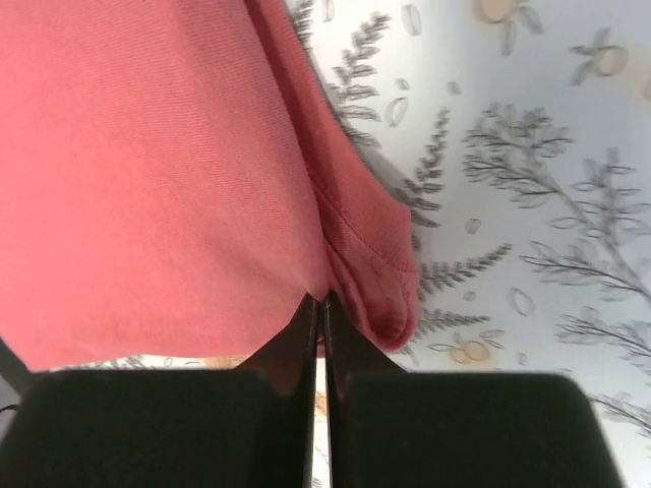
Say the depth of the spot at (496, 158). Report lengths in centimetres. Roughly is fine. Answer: 11 centimetres
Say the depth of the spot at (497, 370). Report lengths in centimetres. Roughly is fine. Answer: 14 centimetres
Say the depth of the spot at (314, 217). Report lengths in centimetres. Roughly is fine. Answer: 13 centimetres
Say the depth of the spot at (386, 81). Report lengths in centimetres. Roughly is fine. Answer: 11 centimetres
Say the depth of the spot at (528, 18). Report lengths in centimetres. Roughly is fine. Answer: 9 centimetres
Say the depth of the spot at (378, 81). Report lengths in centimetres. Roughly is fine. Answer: 11 centimetres
